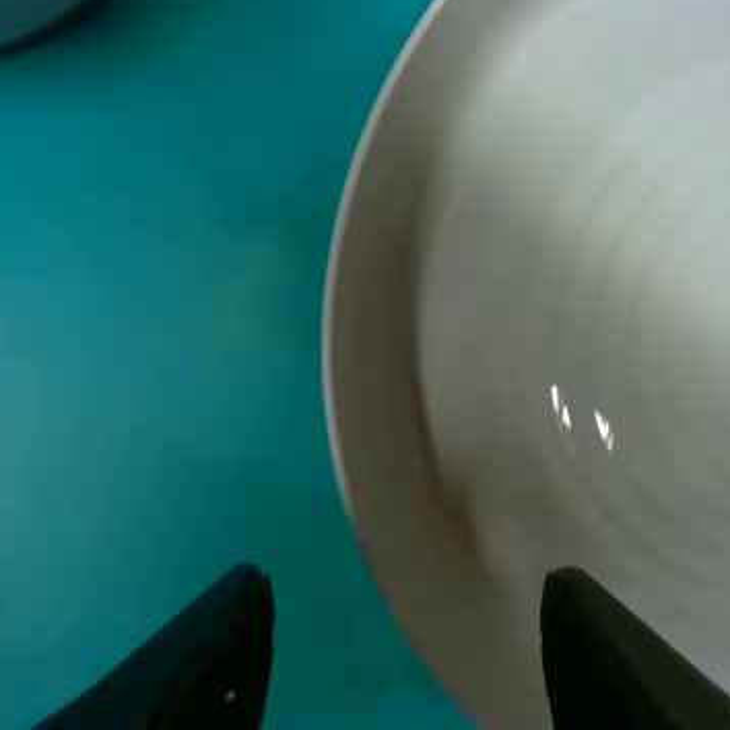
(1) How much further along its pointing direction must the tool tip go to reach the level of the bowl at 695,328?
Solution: Roughly 49 mm.
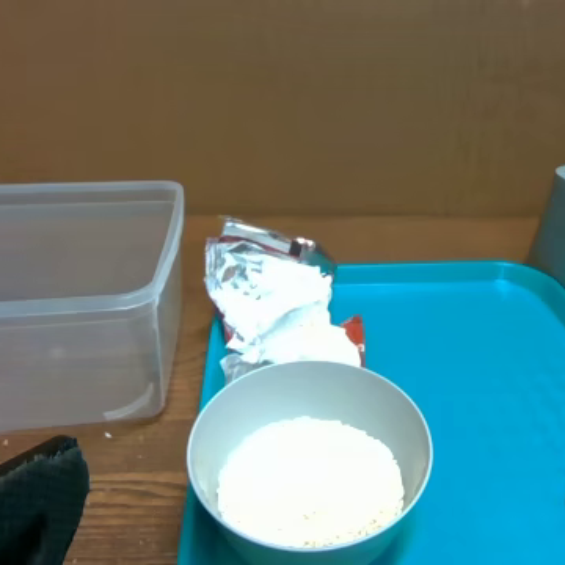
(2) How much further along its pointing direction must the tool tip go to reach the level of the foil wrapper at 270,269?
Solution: Roughly 284 mm.
